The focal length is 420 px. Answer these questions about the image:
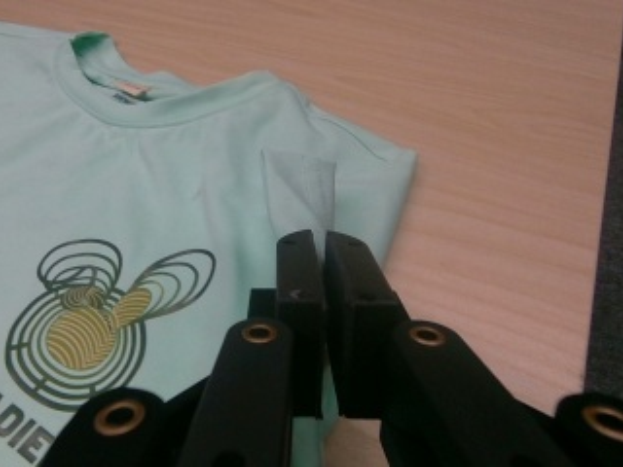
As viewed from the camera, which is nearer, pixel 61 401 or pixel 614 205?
pixel 61 401

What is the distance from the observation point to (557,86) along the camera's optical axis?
22.5 centimetres

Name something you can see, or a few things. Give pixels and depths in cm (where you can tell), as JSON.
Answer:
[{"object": "ribbed collar", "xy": [156, 96], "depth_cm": 21.7}, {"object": "sleeve", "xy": [306, 191]}]

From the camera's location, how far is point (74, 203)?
178mm

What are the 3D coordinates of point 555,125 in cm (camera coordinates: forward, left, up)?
(20.8, -11.4, 5.1)

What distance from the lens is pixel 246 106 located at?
8.13 inches

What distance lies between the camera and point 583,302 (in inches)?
6.09

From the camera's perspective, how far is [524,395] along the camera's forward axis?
0.447ft

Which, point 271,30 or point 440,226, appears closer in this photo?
point 440,226

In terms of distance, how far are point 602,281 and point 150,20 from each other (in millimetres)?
999

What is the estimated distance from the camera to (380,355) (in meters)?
0.07

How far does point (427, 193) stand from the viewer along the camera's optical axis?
0.600 feet

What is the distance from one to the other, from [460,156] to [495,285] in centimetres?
6.5

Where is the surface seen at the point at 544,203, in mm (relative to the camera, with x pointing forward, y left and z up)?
(180, -94, 12)

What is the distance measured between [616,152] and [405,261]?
124.6cm

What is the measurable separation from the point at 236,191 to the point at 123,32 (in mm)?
163

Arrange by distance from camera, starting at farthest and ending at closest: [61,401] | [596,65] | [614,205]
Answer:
[614,205] → [596,65] → [61,401]

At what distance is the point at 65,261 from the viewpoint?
16.0cm
